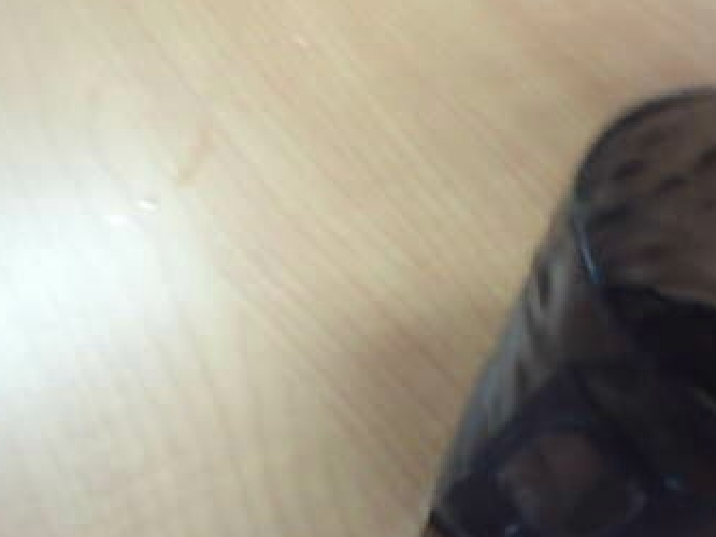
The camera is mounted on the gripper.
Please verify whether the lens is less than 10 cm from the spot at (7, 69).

Nope.

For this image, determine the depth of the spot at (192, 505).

About 20.6 cm.

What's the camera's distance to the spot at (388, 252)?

About 25.9 cm.

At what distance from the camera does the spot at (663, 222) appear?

About 19.2 cm.

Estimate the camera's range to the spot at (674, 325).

About 21.0 cm.

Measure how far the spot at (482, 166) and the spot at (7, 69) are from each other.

About 14.1 cm.

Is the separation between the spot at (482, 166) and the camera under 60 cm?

Yep.

